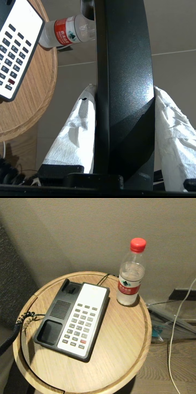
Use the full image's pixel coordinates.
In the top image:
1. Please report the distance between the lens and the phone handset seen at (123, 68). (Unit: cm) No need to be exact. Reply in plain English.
Seen from the camera, the phone handset seen at (123, 68) lies at a depth of 10 cm.
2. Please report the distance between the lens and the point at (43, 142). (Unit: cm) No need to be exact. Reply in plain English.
Seen from the camera, the point at (43, 142) lies at a depth of 132 cm.
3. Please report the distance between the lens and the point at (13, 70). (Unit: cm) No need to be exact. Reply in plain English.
Seen from the camera, the point at (13, 70) lies at a depth of 36 cm.
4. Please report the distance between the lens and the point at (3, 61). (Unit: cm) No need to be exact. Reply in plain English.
Seen from the camera, the point at (3, 61) lies at a depth of 34 cm.
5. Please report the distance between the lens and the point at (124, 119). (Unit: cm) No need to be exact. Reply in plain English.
Seen from the camera, the point at (124, 119) lies at a depth of 9 cm.
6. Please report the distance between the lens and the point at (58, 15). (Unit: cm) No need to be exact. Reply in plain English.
Seen from the camera, the point at (58, 15) lies at a depth of 72 cm.
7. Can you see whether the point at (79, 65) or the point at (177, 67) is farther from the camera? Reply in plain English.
Seen from the camera, of the point at (79, 65) and the point at (177, 67) the further one is the point at (79, 65).
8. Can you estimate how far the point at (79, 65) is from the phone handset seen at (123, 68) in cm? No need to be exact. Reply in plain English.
The distance of the phone handset seen at (123, 68) from the point at (79, 65) is about 118 cm.
